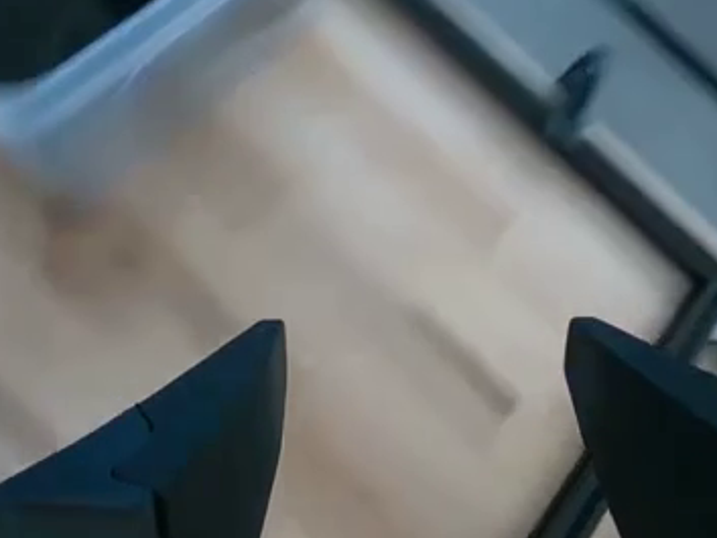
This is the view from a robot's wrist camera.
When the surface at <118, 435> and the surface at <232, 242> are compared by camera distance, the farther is the surface at <232, 242>.
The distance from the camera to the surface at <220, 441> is 72 mm.
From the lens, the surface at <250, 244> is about 377 mm away.
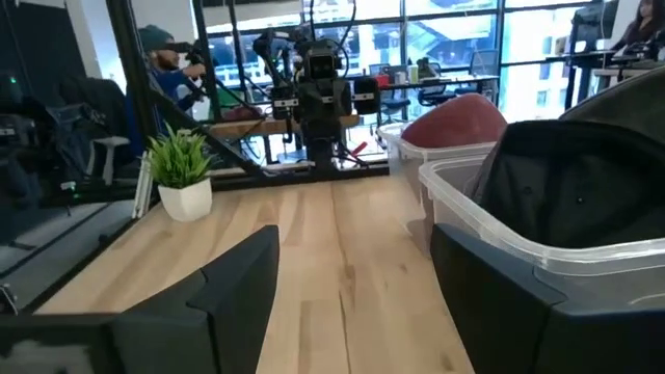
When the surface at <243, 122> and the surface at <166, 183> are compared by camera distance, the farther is the surface at <243, 122>.
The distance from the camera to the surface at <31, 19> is 2396 mm.
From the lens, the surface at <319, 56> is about 567 mm away.
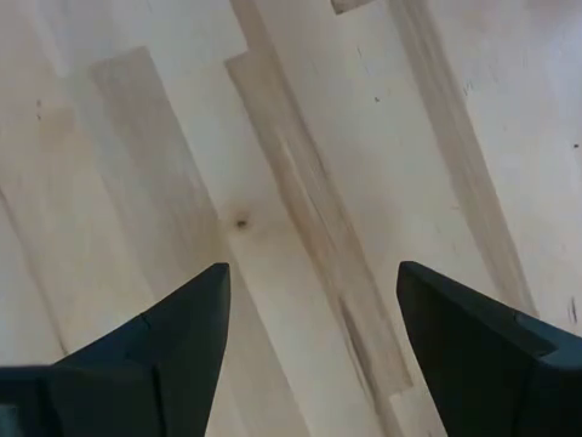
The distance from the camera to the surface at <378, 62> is 188 mm.
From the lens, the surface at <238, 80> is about 185 mm away.
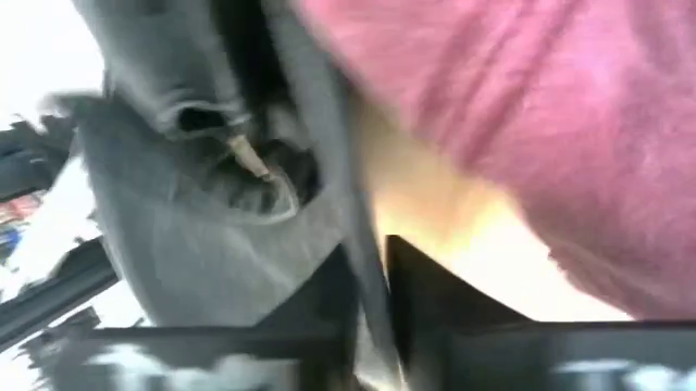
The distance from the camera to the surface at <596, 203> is 95 mm.
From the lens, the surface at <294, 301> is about 66 mm away.
